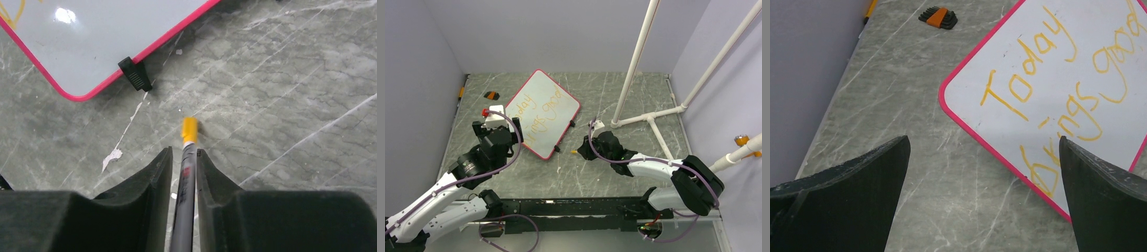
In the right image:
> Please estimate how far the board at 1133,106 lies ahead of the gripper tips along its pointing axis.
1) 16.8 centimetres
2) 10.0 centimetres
1) 16.8 centimetres
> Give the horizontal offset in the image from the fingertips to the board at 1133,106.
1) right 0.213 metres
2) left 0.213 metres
1) right 0.213 metres
